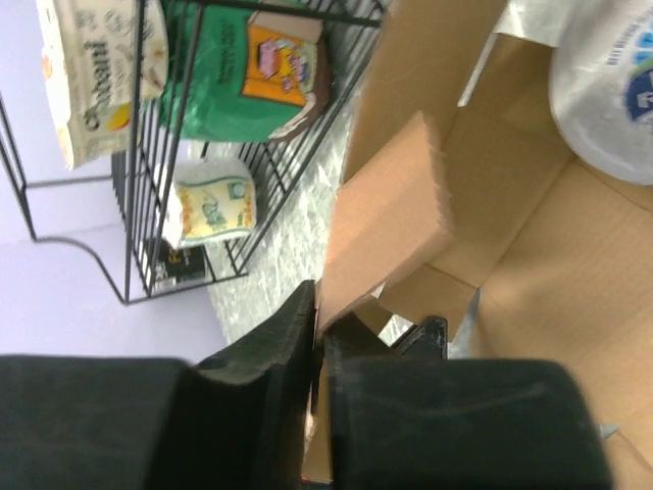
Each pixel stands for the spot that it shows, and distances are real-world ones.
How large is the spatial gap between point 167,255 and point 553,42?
0.675 meters

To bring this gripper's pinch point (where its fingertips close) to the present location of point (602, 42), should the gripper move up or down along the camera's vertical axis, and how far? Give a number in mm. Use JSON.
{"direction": "up", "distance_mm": 82}

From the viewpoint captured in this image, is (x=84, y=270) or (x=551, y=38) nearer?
(x=551, y=38)

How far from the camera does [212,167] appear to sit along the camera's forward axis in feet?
1.503

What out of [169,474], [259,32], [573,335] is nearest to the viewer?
[169,474]

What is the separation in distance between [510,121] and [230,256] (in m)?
0.482

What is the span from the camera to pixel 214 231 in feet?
1.518

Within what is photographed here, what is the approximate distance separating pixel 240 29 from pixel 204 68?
0.037m

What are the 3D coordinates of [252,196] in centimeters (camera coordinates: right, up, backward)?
(-9.6, 5.4, -47.3)

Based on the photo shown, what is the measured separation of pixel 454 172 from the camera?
0.711ft

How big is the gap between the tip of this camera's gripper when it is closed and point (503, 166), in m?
0.124

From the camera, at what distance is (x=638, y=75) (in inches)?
4.76

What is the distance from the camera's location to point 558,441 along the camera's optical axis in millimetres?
30

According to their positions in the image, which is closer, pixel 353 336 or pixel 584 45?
pixel 353 336

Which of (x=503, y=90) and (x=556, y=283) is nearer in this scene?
(x=503, y=90)

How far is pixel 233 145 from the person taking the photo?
1.731 ft

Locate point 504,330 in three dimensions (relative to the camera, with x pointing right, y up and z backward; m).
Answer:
(0.107, -0.055, -0.251)

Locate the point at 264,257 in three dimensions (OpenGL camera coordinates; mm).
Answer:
(-93, -20, -537)

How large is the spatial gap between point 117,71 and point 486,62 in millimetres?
199

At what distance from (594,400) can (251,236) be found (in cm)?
53.9

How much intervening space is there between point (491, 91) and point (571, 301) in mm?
117

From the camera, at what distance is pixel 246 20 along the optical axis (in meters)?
0.267

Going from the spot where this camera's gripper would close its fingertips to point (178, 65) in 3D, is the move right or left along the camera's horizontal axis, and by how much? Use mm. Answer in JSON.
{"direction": "left", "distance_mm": 92}

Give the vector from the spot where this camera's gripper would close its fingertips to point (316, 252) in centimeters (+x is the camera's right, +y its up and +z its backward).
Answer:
(-1.3, 0.8, -27.5)

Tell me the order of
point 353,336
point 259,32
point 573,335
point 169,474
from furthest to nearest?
point 259,32
point 573,335
point 353,336
point 169,474

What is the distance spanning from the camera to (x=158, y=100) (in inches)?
11.65

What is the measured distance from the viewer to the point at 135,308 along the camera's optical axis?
30.10 inches
